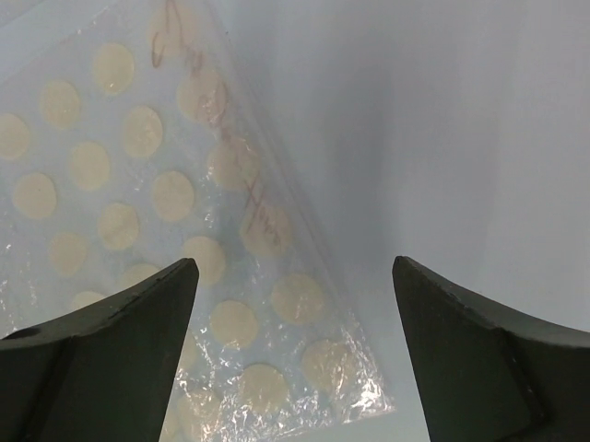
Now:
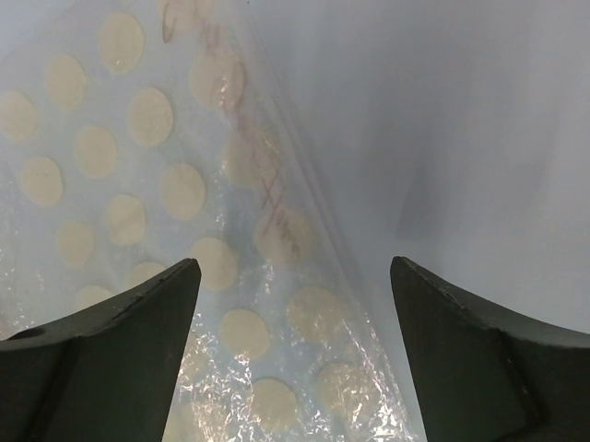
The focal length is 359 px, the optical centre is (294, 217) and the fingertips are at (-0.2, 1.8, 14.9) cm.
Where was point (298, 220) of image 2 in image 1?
[278, 214]
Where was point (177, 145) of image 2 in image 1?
[167, 156]
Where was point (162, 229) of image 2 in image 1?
[154, 232]
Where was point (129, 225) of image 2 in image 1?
[122, 230]
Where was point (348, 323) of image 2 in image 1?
[328, 303]
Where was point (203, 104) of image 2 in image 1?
[190, 118]
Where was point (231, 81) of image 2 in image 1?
[215, 98]
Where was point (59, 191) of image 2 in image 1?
[53, 204]
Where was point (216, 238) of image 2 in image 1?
[205, 236]
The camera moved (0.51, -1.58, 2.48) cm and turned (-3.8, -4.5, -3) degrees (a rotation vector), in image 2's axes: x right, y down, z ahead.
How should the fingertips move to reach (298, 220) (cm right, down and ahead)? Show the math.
In image 1: (278, 214)
Lens distortion: small
With the camera's turn undone = (278, 214) rotated by (3.8, 4.5, 3) degrees = (307, 190)
Shift in y = 190 - 220 = -30 px
Pixels from centre = 190 - 217 = -27 px
Depth = (focal length * move down - pixels from centre * move ahead) / shift = (359 * (-1.58) - (-27) * 2.48) / (-30) = (-567.22 - (-66.96)) / (-30) = -500.26 / (-30) = 16.7 cm
Right of the camera = (x - centre x) * depth / focal length = (298 - 294) * 16.7 / 359 = 0.2 cm
Down from the camera = (y - centre y) * depth / focal length = (220 - 217) * 16.7 / 359 = 0.1 cm
Offset = (right, down, depth) - fingertips = (0.2, 0.1, 16.7) - (-0.2, 1.8, 14.9) = (0.4, -1.7, 1.8) cm
Is that point where the fingertips would close? no
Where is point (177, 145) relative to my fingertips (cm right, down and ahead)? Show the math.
In image 1: (167, 156)
Lens distortion: small
With the camera's turn undone = (167, 156) rotated by (3.8, 4.5, 3) degrees = (200, 127)
Shift in x = 200 - 177 = 23 px
Pixels from centre = 200 - 294 = -94 px
Depth = (focal length * move right - pixels from centre * move ahead) / shift = (359 * 0.51 - (-94) * 2.48) / 23 = (183.09 - (-233.12)) / 23 = 416.21 / 23 = 18.1 cm
Right of the camera = (x - centre x) * depth / focal length = (177 - 294) * 18.1 / 359 = -5.9 cm
Down from the camera = (y - centre y) * depth / focal length = (145 - 217) * 18.1 / 359 = -3.6 cm
Offset = (right, down, depth) - fingertips = (-5.9, -3.6, 18.1) - (-0.2, 1.8, 14.9) = (-5.7, -5.4, 3.2) cm
Is that point where the fingertips would close? no
